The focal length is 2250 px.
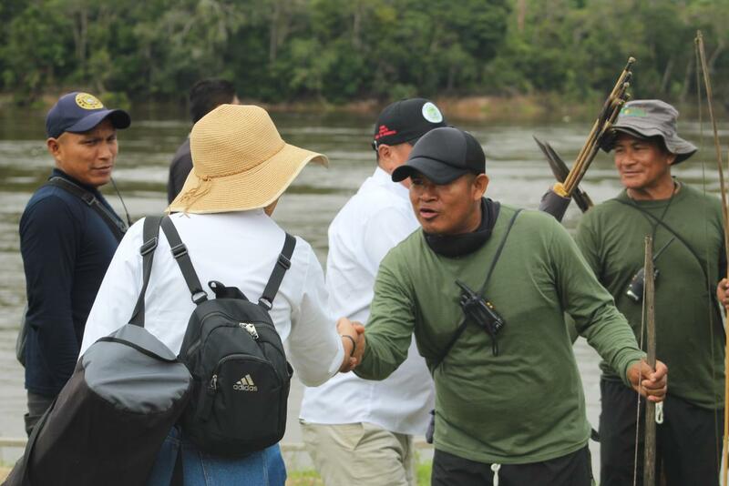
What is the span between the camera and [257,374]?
17.0 feet

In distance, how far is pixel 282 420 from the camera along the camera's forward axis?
212 inches

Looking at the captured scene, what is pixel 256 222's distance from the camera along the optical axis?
566 centimetres

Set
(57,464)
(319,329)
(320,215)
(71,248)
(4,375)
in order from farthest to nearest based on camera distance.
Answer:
(320,215), (4,375), (71,248), (319,329), (57,464)

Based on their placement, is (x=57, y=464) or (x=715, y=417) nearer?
(x=57, y=464)

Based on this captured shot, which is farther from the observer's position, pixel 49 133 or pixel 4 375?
pixel 4 375

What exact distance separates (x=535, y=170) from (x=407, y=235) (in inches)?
1877

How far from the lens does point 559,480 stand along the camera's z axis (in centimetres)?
678

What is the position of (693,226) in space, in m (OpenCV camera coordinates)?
(1.28, -0.07, 8.73)

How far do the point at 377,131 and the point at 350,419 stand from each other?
1151mm

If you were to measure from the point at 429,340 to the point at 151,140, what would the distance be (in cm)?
6703

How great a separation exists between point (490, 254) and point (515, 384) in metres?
0.40

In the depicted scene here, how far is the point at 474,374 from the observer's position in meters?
6.81

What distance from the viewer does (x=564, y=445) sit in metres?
6.79

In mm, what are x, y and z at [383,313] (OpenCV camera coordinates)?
(57, 215, 6863)

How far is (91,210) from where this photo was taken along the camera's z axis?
26.8ft

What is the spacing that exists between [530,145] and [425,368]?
66535 mm

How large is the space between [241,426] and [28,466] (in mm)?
494

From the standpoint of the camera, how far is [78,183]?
8358mm

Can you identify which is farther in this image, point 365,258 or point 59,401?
point 365,258

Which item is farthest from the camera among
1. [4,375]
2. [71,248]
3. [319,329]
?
[4,375]

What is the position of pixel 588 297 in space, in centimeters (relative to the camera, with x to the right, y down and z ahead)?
(68, 16, 680)

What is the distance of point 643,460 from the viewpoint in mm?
8873
